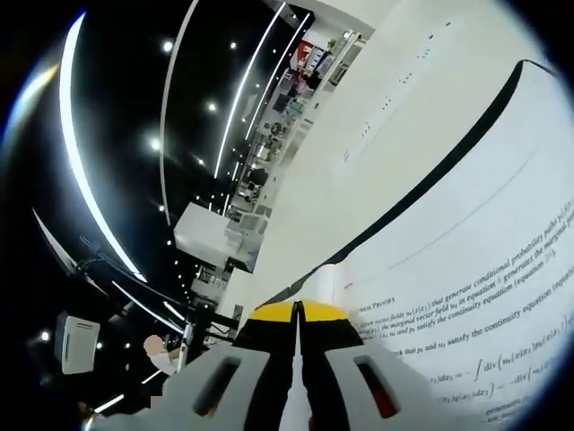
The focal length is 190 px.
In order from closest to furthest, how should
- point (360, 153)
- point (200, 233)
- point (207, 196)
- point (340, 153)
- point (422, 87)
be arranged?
point (422, 87)
point (360, 153)
point (340, 153)
point (200, 233)
point (207, 196)

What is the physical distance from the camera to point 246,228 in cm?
338.2

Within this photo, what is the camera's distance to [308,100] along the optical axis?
8.461 ft

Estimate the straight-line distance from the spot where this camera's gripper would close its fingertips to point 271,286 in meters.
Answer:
0.17

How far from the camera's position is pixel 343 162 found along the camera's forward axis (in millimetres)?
212

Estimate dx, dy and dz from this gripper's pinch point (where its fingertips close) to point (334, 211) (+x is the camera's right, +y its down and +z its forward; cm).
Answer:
(3.6, -7.0, 5.8)

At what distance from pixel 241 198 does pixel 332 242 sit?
15.683 ft

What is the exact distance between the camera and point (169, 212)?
3.68 metres

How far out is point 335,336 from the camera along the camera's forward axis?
68 millimetres

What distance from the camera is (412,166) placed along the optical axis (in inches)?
3.82

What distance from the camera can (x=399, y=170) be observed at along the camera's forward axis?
0.11 meters

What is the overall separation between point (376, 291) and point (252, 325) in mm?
59

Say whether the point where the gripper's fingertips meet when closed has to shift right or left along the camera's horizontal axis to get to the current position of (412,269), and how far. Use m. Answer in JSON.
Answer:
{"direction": "right", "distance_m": 0.044}

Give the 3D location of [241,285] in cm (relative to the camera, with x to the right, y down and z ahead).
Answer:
(-53.7, 66.6, 180.9)

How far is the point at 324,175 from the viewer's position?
26.8 centimetres

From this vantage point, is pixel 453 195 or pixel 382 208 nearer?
pixel 453 195

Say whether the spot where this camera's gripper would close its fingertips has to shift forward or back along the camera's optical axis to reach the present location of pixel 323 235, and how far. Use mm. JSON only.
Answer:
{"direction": "forward", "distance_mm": 62}

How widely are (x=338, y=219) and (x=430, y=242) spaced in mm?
111

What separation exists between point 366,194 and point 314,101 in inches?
86.00

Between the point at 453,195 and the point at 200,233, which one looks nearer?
the point at 453,195

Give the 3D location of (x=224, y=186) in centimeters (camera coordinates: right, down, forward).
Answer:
(-188.5, -90.9, 484.6)

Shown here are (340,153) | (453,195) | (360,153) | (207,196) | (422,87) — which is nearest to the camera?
(453,195)

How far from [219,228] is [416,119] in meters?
4.56

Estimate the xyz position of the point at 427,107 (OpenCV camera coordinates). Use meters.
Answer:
(0.095, -0.080, 0.092)

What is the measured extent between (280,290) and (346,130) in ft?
0.81

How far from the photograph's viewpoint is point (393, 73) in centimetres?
15.8
